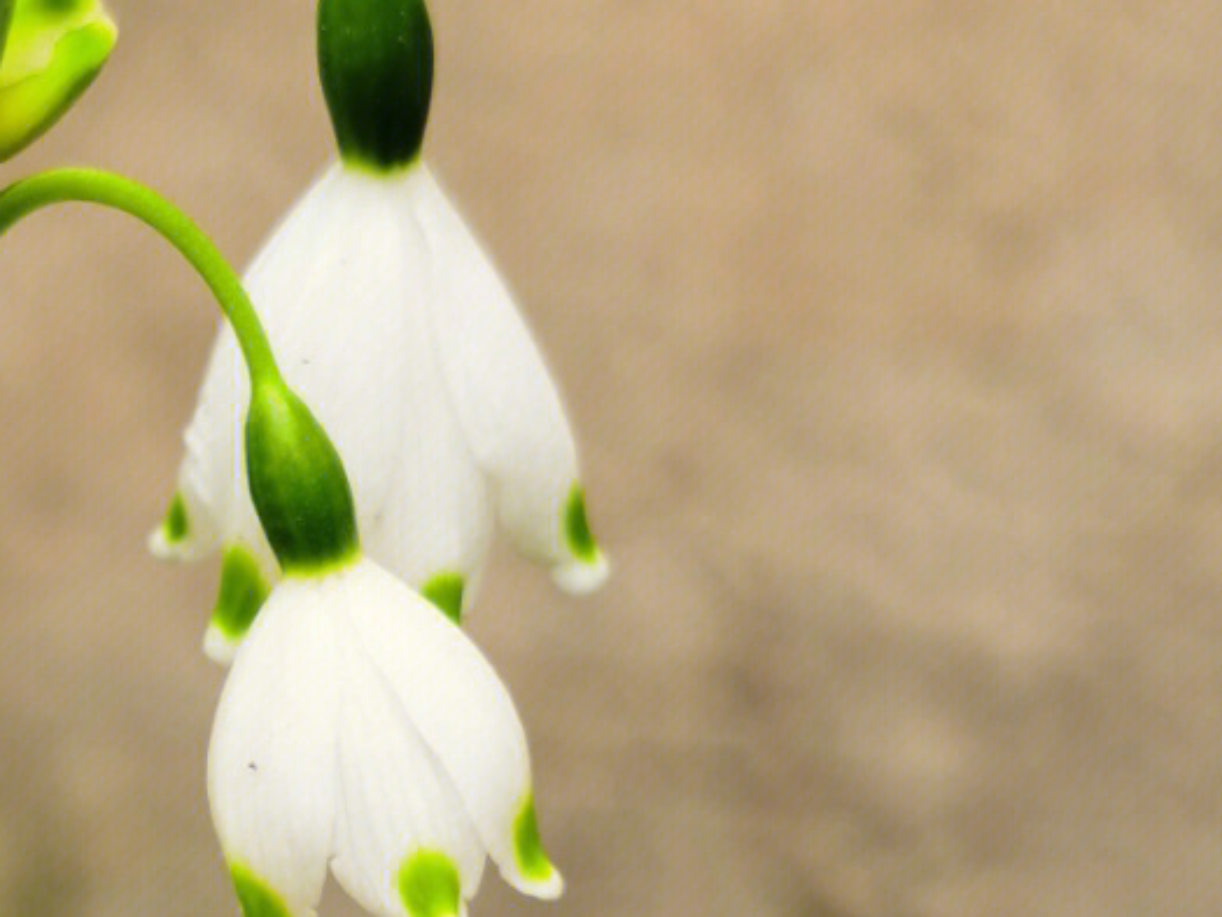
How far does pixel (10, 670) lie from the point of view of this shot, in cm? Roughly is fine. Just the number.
35
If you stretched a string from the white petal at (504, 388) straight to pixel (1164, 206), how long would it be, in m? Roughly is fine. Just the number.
0.14
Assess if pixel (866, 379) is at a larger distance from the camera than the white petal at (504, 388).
yep
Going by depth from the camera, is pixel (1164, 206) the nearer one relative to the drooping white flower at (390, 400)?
nope
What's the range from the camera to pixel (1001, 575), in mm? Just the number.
308
